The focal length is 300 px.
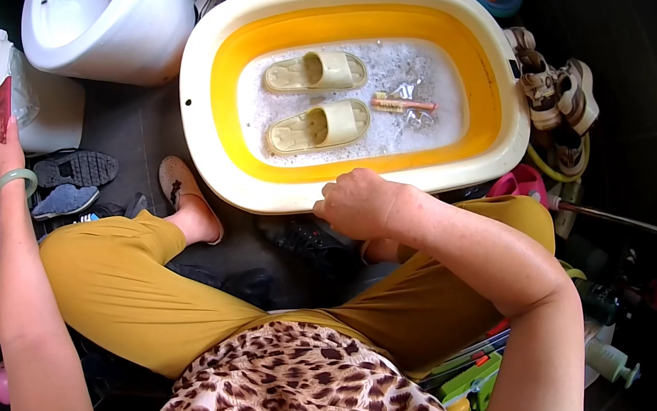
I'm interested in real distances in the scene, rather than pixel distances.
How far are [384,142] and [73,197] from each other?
0.824m

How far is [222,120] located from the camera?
63.8 centimetres

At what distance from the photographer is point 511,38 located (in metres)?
0.573

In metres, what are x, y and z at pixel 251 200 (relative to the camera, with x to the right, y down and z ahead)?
(-0.134, -0.010, 0.508)

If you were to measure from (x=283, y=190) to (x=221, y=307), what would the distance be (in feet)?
0.750

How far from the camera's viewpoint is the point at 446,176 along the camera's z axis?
534 millimetres

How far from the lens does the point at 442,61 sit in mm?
724

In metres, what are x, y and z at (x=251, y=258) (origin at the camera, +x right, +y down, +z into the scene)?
(-0.186, 0.130, 0.707)

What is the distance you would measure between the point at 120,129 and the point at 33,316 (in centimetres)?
66.6

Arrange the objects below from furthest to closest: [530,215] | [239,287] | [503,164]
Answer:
[239,287], [503,164], [530,215]

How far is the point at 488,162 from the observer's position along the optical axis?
555 mm

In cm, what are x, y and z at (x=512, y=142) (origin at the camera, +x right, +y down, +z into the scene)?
(42.0, -13.8, 56.5)

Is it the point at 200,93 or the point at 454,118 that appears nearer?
the point at 200,93

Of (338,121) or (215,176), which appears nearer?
(215,176)

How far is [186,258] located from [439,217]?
25.13 inches

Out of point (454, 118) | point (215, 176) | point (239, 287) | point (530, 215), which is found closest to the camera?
point (530, 215)

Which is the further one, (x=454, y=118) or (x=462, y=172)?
(x=454, y=118)

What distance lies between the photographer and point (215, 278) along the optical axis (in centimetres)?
66.6

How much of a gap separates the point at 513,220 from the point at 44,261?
22.08 inches

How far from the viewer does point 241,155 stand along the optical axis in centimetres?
66.3

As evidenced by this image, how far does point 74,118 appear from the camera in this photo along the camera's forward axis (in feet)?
2.040

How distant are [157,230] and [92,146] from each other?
1.676 feet

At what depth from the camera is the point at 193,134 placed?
1.663 feet
